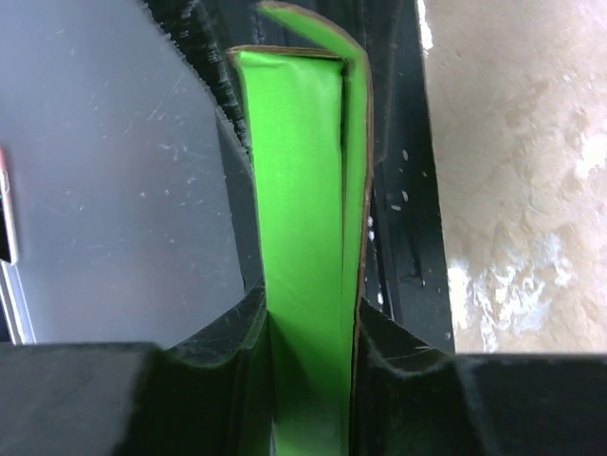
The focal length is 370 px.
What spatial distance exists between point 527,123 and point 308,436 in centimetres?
17.5

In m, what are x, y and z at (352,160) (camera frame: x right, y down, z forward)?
(0.009, -0.016, 0.079)

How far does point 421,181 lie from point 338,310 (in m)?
0.15

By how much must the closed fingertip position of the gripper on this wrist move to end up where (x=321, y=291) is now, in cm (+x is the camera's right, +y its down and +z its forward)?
(0.4, -0.4, -5.8)

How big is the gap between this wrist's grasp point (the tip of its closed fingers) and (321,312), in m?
0.06

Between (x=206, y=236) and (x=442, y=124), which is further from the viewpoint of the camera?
(x=206, y=236)

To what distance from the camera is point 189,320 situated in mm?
333

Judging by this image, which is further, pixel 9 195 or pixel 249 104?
pixel 9 195

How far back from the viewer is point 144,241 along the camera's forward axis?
1.130ft

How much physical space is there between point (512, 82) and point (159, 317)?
13.24 inches

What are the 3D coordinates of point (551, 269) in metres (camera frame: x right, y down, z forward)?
(0.124, 0.018, 0.191)

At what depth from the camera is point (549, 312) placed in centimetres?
19.5

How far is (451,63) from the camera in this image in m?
0.20

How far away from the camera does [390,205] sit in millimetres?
231

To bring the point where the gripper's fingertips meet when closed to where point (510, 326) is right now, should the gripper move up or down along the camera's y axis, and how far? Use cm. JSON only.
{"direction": "down", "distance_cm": 3.4}

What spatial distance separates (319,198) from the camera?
84 mm

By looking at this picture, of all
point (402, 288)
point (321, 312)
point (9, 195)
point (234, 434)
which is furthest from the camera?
point (9, 195)

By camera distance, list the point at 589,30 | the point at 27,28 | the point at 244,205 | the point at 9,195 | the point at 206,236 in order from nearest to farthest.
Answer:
the point at 589,30
the point at 244,205
the point at 206,236
the point at 27,28
the point at 9,195

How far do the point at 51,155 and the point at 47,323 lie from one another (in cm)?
21.5

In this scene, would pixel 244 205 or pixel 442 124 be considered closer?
pixel 442 124

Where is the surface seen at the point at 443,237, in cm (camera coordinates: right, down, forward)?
(7.8, 0.2, 21.9)

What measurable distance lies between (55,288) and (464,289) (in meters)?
0.45

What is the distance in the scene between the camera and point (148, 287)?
0.35 metres

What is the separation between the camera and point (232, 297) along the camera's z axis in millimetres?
300

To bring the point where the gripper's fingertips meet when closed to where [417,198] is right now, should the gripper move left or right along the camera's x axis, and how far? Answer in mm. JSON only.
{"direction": "right", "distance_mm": 66}

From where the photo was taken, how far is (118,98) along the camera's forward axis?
1.068 ft

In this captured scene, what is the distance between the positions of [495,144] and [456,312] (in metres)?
0.10
